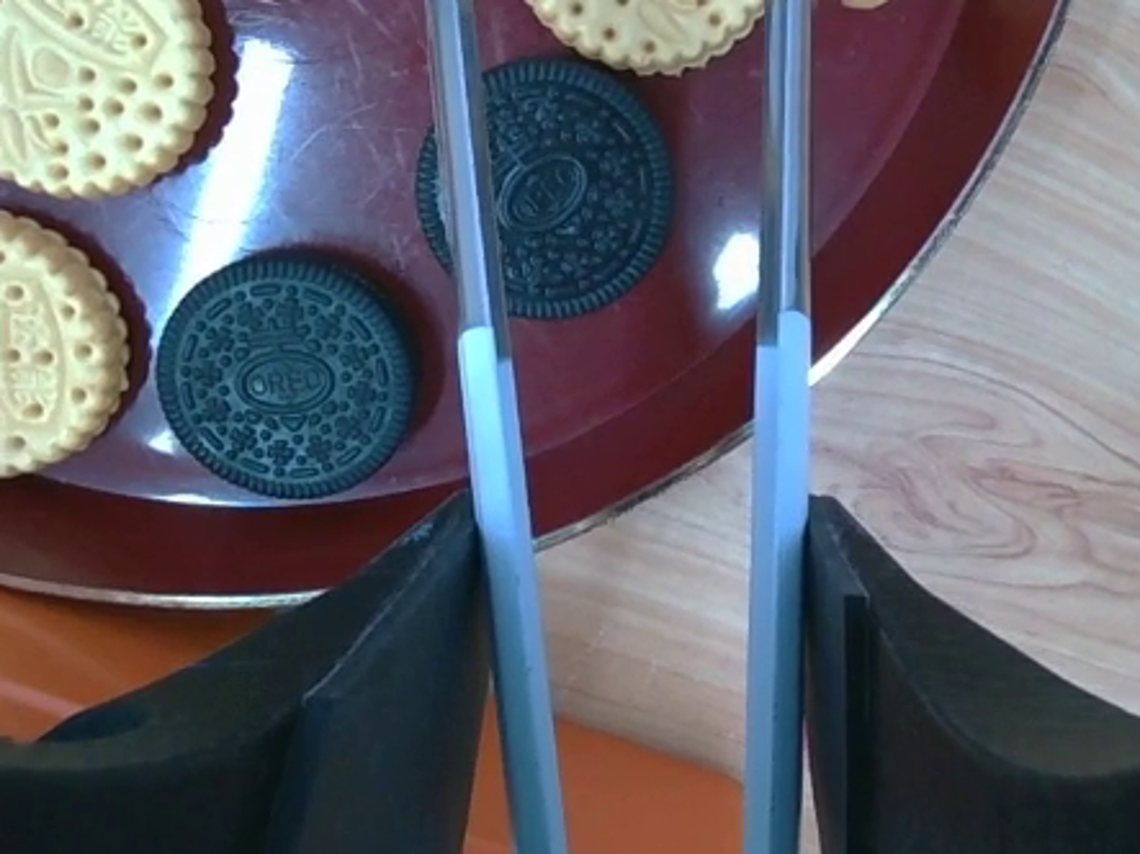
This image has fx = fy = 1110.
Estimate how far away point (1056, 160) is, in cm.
21.8
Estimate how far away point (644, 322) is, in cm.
21.2
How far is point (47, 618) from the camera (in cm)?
19.2
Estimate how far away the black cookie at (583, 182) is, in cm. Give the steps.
Real size ~ 4.4 cm
Opposite edges: (569, 62), (598, 310)
Size in pixels = sqrt((598 - 569)**2 + (310 - 62)**2) = 250 px
Depth = focal length * real size / size in pixels = 1110 * 4.4 / 250 = 19.5 cm
